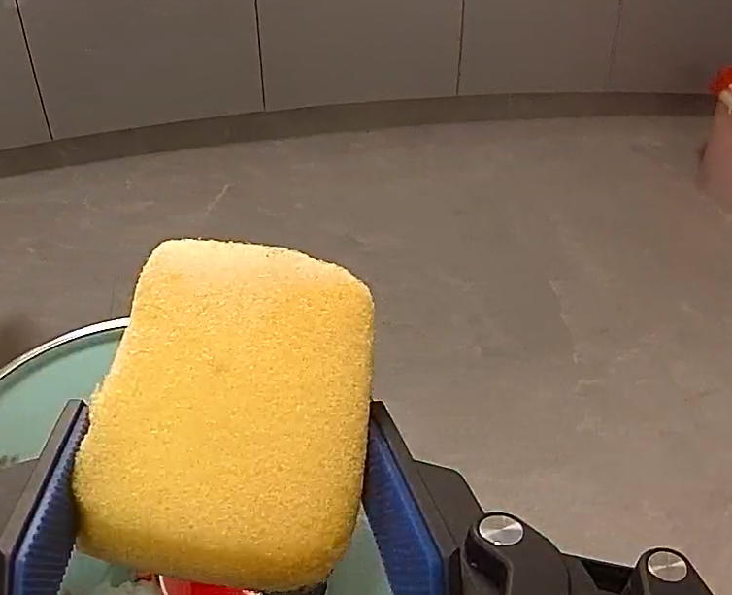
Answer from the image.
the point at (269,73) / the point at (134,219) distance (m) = 0.38
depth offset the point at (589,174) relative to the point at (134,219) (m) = 0.18
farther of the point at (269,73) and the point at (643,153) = point at (643,153)
